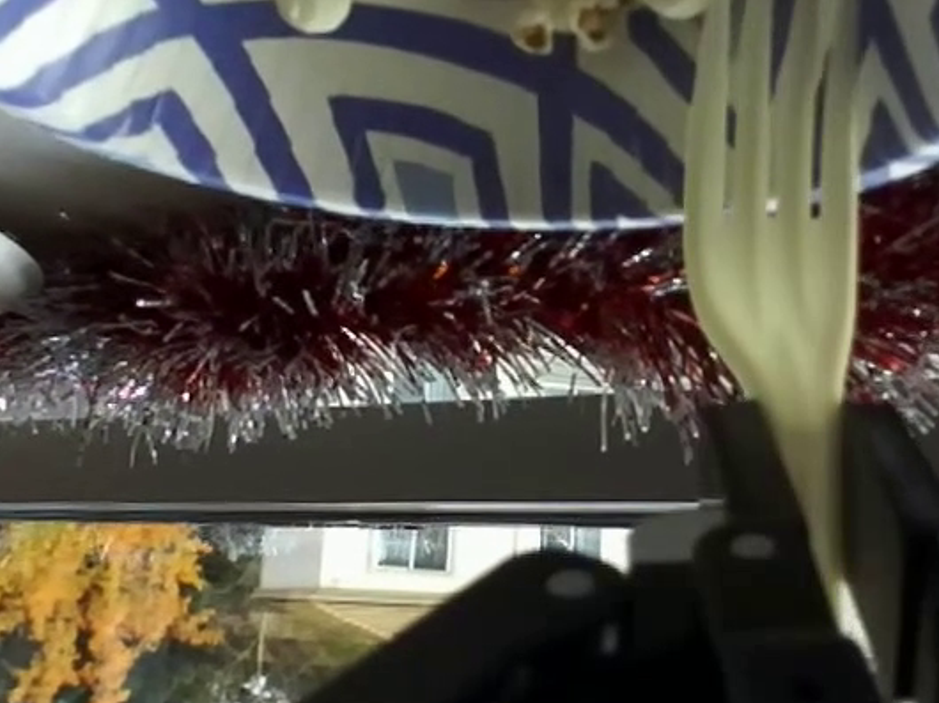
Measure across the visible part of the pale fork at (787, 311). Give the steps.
Actual span: about 2.1 cm
Edges: (694, 313), (854, 310)
Span in pixels = sqrt((854 - 694)^2 + (313 - 310)^2) = 160 px
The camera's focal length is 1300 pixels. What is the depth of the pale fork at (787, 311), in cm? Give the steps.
Depth = focal length * actual span / span in pixels = 1300 * 2.1 / 160 = 17.1 cm
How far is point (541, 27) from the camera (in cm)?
20.1
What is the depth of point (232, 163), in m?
0.205
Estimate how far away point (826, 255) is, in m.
0.169
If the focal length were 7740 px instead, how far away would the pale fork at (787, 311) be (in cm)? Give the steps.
Depth = focal length * actual span / span in pixels = 7740 * 2.1 / 160 = 101.6 cm
